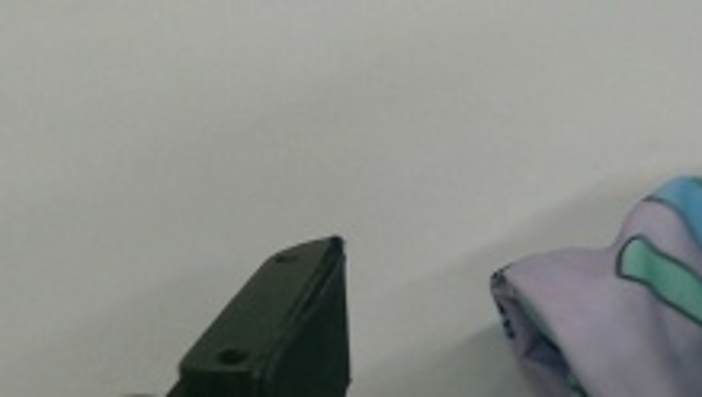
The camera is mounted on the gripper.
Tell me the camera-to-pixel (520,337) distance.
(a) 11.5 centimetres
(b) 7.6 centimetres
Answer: a
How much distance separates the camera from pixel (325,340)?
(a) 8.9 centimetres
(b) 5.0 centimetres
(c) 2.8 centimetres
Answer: a
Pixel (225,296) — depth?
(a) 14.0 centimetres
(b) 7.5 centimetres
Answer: a
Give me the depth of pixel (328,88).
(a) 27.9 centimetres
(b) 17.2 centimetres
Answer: b
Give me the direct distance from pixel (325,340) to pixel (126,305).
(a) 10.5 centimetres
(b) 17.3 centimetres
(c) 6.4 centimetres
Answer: c
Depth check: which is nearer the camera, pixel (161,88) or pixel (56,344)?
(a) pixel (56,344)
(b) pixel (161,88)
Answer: a
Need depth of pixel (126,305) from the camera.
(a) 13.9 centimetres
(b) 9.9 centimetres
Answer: a
